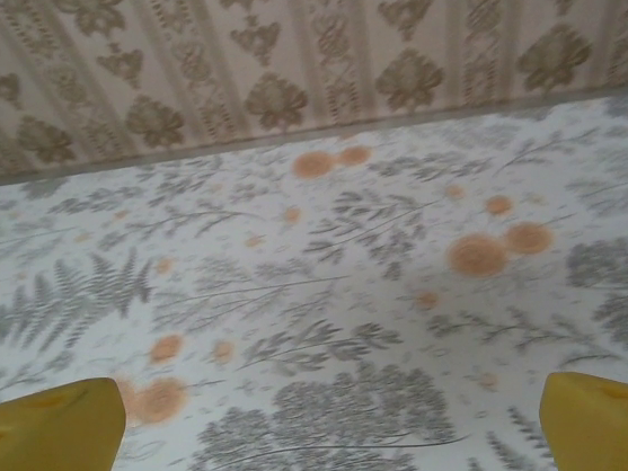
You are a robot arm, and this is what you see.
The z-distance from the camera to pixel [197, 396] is 294 mm.
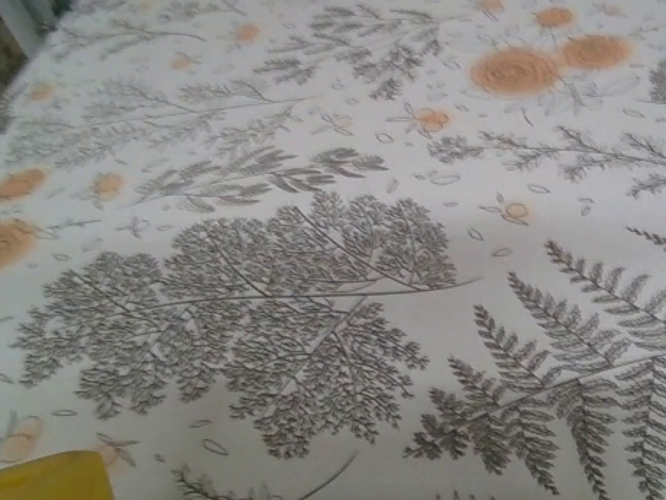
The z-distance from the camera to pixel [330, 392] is 171 mm.
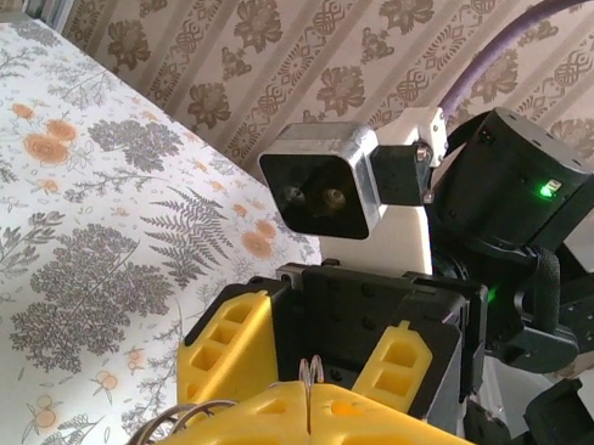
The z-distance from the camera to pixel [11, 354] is 303 mm.
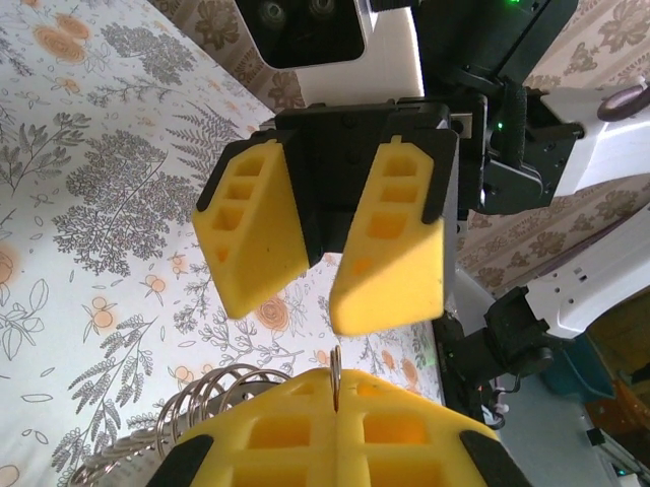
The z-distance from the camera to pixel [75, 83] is 341 mm.
